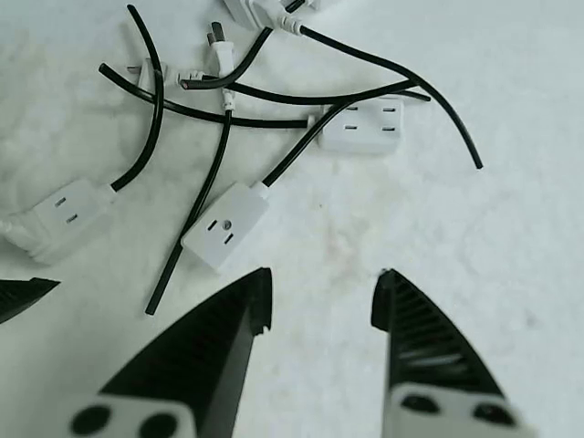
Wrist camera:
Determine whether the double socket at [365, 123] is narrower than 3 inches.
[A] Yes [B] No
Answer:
A
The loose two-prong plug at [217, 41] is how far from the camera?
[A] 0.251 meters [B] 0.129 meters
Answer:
A
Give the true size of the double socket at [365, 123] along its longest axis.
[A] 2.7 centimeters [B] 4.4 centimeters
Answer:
B
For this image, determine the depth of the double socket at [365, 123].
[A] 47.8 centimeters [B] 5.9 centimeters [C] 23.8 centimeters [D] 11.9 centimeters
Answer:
C
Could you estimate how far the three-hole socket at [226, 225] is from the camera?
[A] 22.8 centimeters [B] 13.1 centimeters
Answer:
A
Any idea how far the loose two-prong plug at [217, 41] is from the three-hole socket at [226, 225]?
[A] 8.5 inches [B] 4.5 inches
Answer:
B
